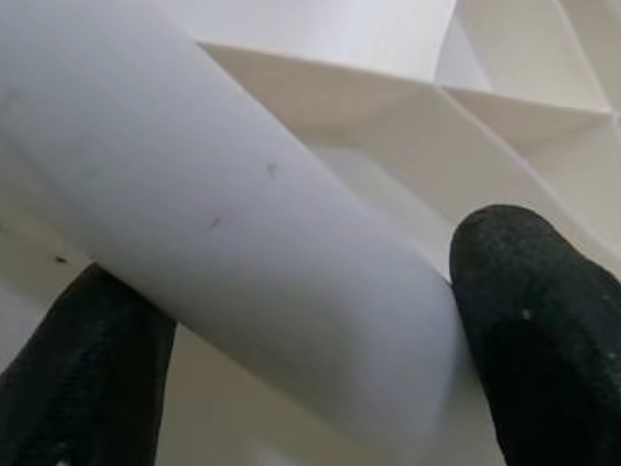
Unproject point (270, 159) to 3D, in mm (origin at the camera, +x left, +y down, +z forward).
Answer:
(5, -8, 74)

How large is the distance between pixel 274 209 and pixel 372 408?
0.03 m

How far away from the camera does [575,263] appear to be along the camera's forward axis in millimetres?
79

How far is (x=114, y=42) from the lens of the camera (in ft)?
0.21

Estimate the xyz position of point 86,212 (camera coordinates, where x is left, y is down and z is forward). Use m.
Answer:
(0.023, -0.002, 0.067)

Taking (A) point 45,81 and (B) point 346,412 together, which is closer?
(A) point 45,81

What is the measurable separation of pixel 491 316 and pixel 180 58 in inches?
1.81

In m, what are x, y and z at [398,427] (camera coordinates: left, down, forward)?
(-0.011, 0.024, 0.086)

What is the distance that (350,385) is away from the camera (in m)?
0.08

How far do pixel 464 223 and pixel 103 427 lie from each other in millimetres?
54

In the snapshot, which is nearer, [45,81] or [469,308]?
[45,81]

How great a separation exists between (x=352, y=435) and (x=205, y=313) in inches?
1.12

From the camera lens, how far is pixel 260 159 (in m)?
0.07

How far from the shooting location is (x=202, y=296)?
73mm

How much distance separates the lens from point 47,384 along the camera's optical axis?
0.06 meters

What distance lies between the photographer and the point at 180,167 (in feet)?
0.22

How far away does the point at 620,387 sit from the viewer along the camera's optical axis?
0.211 ft

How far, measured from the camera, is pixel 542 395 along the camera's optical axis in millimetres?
73
